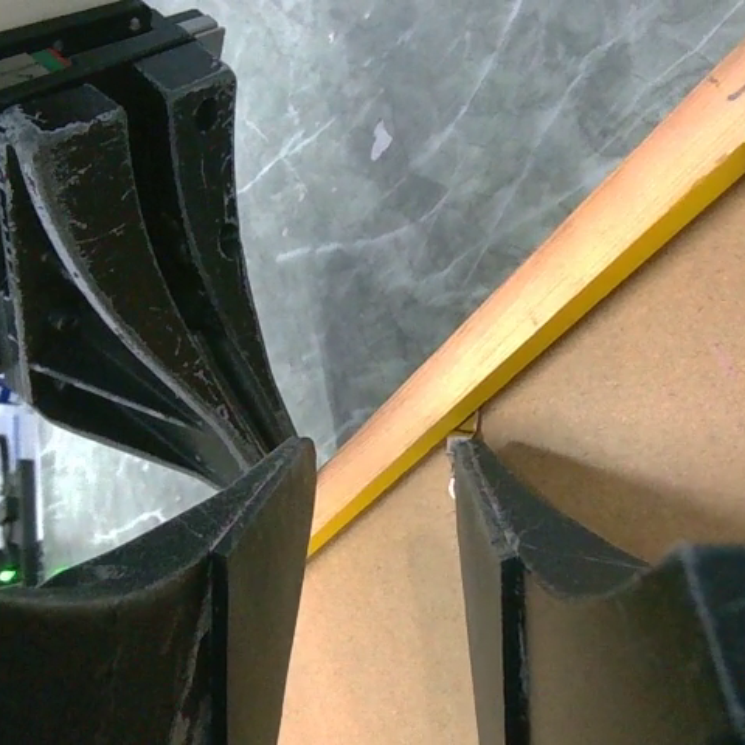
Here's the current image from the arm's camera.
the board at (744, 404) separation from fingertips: 2.9 inches
